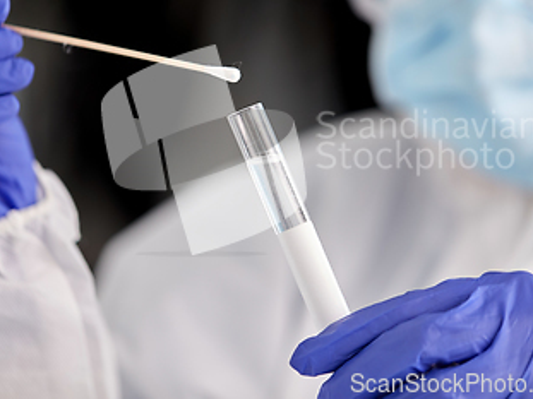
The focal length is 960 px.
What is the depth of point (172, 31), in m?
0.72
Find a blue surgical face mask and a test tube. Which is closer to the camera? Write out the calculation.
Blue surgical face mask: at (518, 50), depth ≈ 57.1 cm
Test tube: at (288, 214), depth ≈ 36.4 cm
Compare the depths: 36.4 < 57.1
Closer: test tube
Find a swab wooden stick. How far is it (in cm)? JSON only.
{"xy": [125, 52], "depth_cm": 38.5}
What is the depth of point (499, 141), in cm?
57.9
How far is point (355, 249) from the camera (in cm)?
62.2
